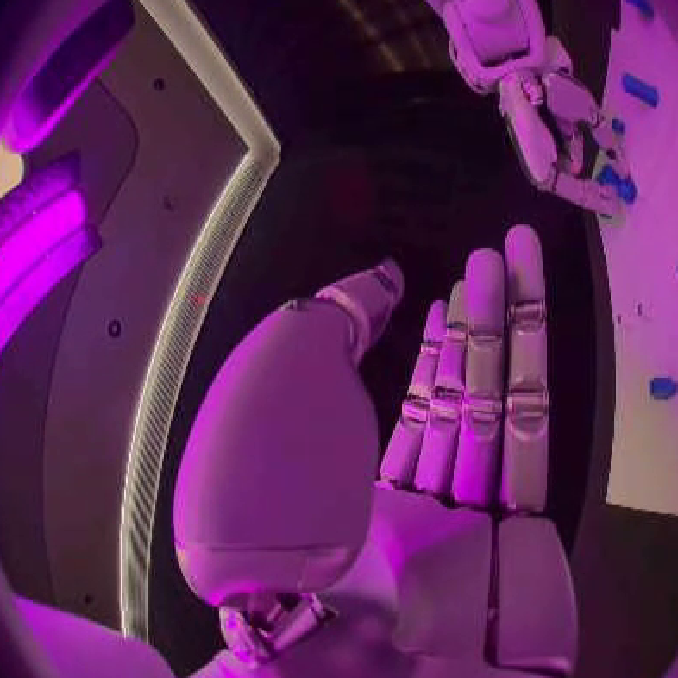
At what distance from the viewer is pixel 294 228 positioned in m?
1.080

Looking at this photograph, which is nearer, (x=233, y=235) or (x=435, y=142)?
(x=435, y=142)

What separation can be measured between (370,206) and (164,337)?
1.021 meters

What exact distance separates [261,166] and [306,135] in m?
0.369

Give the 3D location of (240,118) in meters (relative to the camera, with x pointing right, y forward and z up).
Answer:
(-0.671, 1.212, 1.140)

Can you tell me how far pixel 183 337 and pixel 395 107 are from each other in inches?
59.82

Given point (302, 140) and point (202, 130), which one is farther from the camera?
point (302, 140)

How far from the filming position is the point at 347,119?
1.303 metres

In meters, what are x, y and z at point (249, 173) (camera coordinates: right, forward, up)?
(-0.602, 1.342, 0.859)

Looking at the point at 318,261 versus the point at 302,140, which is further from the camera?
the point at 302,140

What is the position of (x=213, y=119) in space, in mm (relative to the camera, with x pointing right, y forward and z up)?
(-797, 1093, 1058)

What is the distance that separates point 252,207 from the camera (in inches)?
53.08

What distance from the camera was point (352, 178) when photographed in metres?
1.039

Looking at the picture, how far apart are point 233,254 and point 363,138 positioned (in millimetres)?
881

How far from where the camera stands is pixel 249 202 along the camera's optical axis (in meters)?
1.329

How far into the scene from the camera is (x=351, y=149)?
1144mm

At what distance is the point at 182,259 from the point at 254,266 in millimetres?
384

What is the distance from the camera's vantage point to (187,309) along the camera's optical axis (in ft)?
3.302

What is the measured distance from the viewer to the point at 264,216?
49.03 inches

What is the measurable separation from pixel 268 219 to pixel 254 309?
0.492 m

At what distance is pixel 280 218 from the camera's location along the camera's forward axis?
1.165 meters
